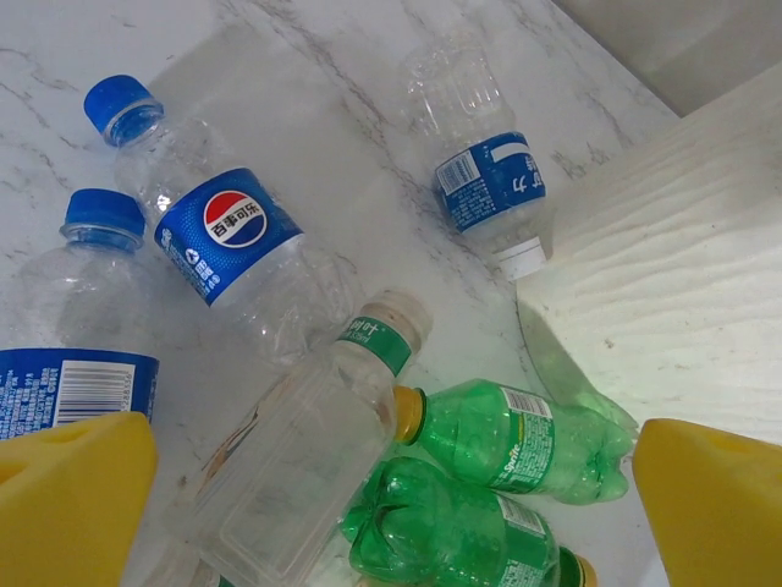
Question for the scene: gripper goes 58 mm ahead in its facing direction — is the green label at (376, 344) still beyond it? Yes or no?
Yes
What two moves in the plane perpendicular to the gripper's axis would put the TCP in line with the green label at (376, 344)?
10 mm to the left / 74 mm down
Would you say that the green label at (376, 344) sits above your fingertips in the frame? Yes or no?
Yes
